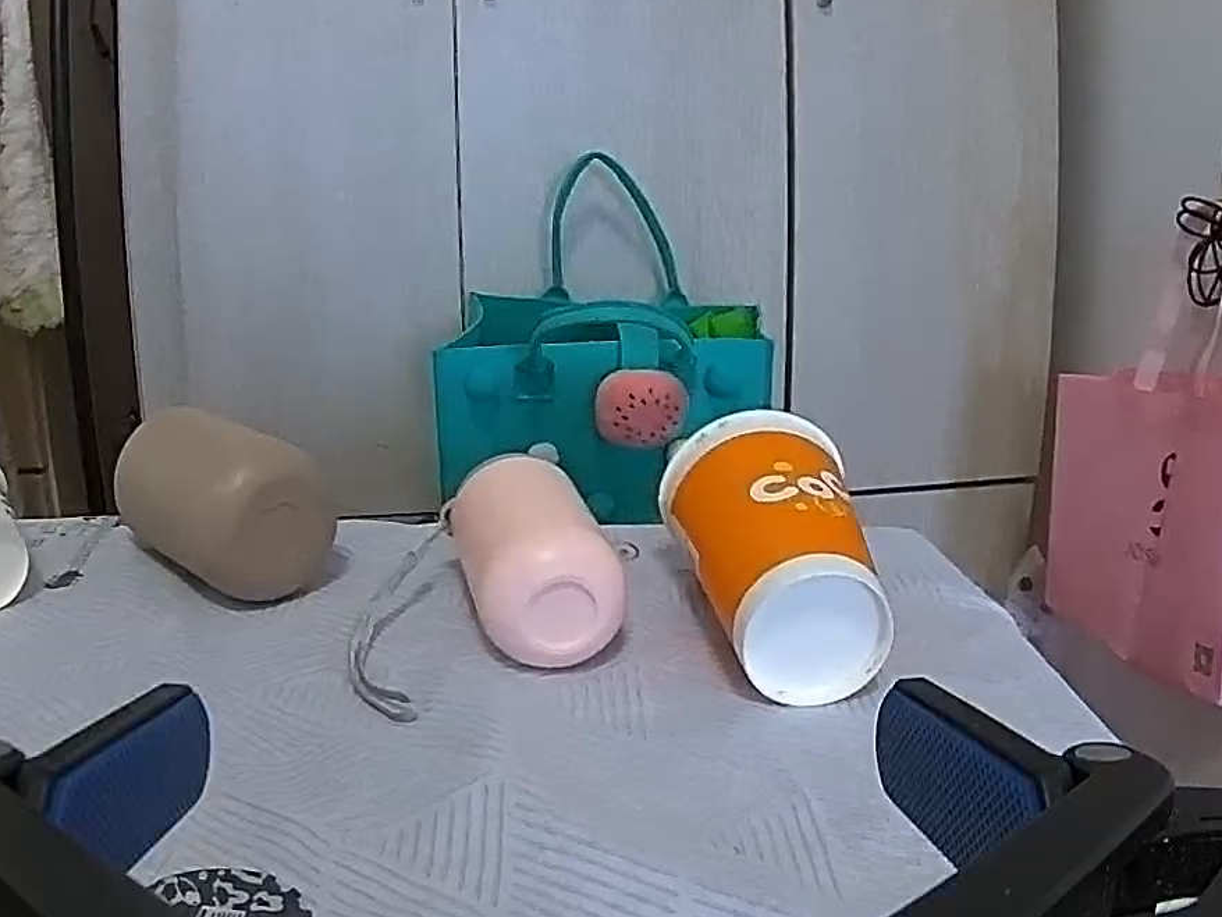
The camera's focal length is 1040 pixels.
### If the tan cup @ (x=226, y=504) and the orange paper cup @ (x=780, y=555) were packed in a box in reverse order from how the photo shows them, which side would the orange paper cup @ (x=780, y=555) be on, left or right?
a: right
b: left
b

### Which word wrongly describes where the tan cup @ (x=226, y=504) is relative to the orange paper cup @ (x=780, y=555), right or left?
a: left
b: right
b

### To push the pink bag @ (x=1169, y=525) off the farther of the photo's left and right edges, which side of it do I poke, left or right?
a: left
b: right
b

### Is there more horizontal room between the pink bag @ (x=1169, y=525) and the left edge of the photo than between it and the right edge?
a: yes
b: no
a

